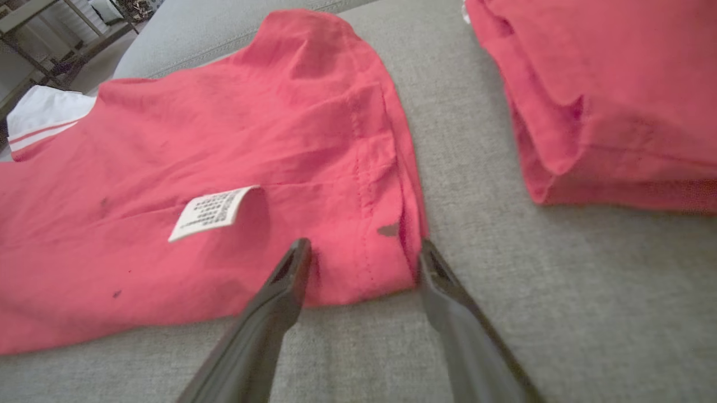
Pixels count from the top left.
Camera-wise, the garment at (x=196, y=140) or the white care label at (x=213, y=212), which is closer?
white care label
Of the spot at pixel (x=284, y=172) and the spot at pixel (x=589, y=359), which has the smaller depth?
spot at pixel (x=589, y=359)
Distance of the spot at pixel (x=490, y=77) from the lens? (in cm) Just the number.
14.2
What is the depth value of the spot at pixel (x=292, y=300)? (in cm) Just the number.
8.5
